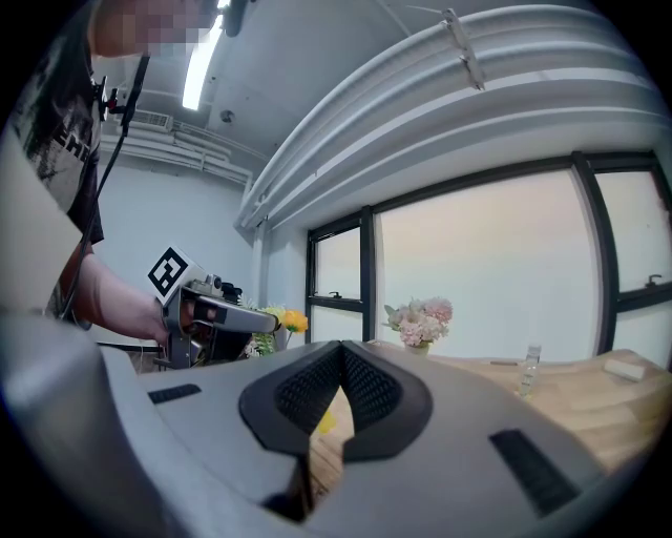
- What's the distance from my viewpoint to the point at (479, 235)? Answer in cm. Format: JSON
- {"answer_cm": 77.0}
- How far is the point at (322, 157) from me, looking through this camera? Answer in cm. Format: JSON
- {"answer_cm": 99.5}
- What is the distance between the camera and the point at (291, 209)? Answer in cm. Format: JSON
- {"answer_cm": 175.7}
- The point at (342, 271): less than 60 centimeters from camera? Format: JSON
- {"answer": false}
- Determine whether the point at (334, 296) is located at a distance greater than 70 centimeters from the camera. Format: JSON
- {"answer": true}
